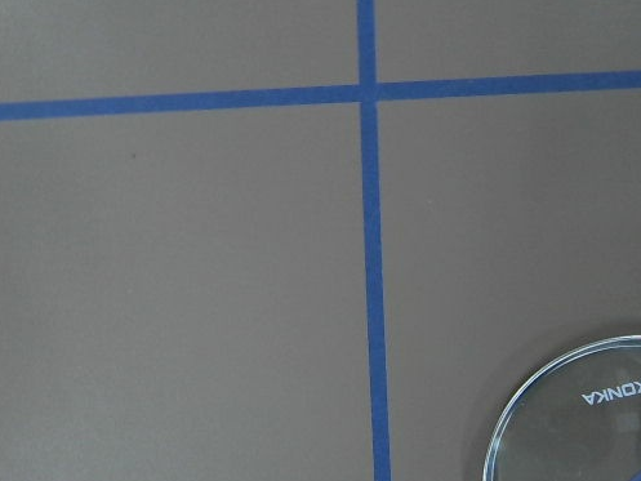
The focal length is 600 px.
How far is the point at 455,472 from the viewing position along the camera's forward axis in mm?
355

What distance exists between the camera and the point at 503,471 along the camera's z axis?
352mm

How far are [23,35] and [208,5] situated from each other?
11.1 cm

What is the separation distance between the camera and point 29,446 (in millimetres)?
364

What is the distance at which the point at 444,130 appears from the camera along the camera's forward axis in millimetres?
350

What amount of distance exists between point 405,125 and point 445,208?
0.053 meters

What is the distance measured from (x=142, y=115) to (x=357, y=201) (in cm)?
13.7

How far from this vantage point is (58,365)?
362 mm

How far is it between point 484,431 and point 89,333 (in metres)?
0.245

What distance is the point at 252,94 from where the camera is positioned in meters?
0.354

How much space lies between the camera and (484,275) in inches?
13.85

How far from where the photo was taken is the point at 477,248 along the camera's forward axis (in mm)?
351

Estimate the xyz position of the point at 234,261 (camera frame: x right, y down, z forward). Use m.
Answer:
(-0.051, 0.012, 0.357)

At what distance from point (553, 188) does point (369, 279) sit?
119 millimetres

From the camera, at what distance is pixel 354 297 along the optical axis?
35.5cm

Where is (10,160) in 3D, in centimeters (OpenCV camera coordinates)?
(-18.5, -4.8, 35.9)

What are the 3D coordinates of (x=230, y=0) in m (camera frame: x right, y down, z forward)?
(-0.052, -0.139, 0.352)

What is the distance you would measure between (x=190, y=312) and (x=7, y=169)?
139mm
